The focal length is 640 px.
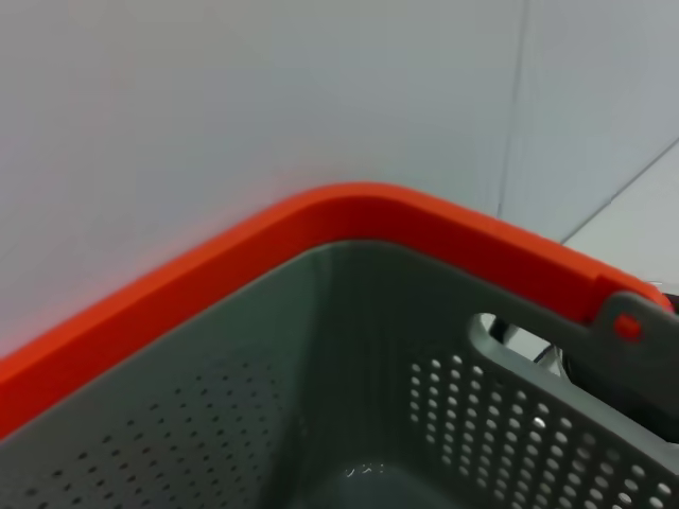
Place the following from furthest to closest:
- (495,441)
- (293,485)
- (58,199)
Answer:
1. (293,485)
2. (495,441)
3. (58,199)

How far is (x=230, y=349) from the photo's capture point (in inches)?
10.50

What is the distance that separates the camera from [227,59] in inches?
8.47

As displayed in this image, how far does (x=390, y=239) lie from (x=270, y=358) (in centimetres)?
7.7

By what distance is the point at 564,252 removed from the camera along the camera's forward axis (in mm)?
226

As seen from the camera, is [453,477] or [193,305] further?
[453,477]

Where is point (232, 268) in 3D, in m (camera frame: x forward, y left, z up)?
(0.248, 0.038, -0.004)

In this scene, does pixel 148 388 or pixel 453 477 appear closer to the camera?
pixel 148 388

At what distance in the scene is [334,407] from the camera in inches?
13.08

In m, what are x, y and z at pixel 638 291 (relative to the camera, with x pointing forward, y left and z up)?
(0.211, -0.099, -0.010)

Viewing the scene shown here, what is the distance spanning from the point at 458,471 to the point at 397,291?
0.112 meters

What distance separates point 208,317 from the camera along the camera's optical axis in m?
0.250

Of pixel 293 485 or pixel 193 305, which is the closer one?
pixel 193 305

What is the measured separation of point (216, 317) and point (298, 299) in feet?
0.133

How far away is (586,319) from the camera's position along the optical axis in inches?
8.78

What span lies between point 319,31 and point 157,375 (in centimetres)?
14.2

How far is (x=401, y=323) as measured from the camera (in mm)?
288

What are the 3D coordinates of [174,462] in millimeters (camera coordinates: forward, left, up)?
(277, 67, -87)

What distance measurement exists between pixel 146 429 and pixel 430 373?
4.96 inches

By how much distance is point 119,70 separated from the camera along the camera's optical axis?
192mm

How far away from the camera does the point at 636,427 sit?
0.244 metres

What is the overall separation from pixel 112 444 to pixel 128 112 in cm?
12.6

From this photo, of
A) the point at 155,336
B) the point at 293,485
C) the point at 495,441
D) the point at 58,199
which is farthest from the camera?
the point at 293,485
